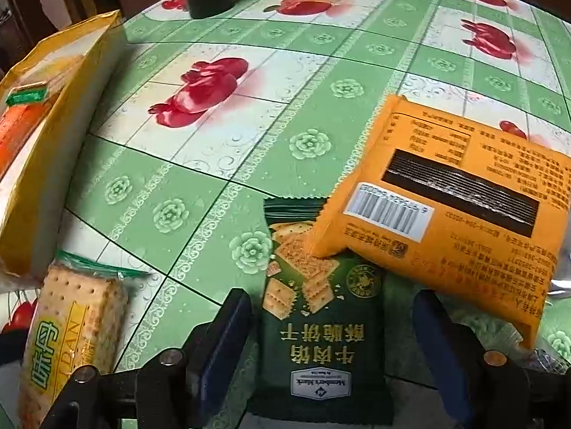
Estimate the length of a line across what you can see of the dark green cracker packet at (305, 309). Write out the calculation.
Actual size ≈ 4.6 cm
Endpoints: (262, 306), (383, 316)
Size in pixels = √((383 - 262)² + (316 - 306)²) = 121 px
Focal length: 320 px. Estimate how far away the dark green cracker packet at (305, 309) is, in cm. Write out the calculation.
Distance = focal length · actual size / size in pixels = 320 · 4.6 / 121 = 12.2 cm
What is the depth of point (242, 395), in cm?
10.3
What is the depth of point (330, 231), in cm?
12.0
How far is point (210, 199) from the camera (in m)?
0.154
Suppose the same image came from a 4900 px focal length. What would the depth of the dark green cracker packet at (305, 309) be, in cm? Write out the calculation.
Distance = focal length · actual size / size in pixels = 4900 · 4.6 / 121 = 186.3 cm
